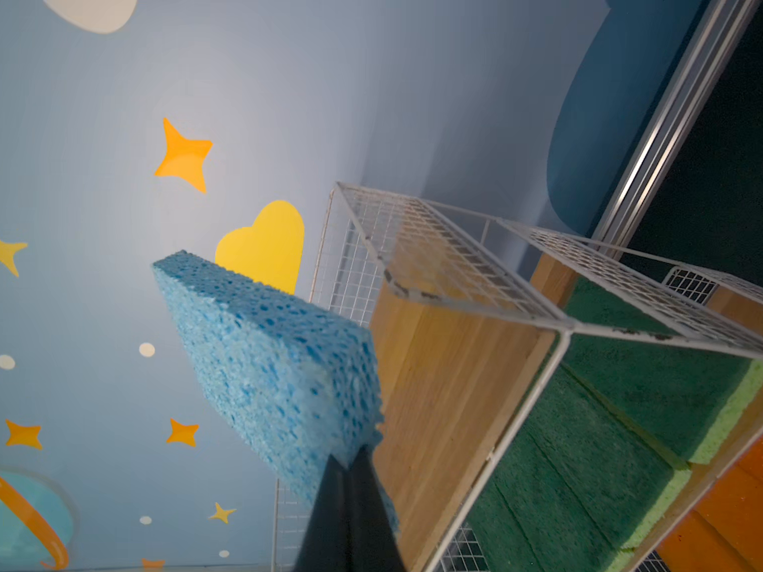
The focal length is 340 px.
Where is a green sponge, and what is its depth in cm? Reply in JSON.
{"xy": [625, 476], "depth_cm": 23.1}
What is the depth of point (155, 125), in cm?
36.4
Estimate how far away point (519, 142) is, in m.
0.427
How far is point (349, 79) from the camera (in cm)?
37.2
